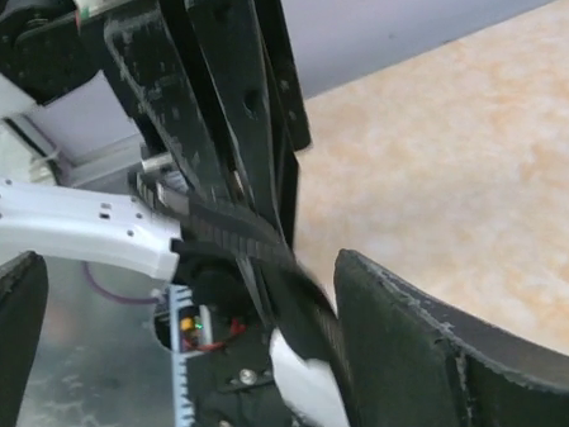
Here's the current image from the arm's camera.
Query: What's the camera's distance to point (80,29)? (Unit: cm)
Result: 18.1 centimetres
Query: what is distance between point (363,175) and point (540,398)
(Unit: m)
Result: 0.571 metres
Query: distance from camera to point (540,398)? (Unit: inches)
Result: 2.6 inches
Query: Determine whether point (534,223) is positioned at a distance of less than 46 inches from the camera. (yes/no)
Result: yes
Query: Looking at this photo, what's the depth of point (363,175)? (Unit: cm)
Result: 63.1 centimetres
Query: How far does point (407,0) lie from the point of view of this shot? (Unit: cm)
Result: 69.8 centimetres
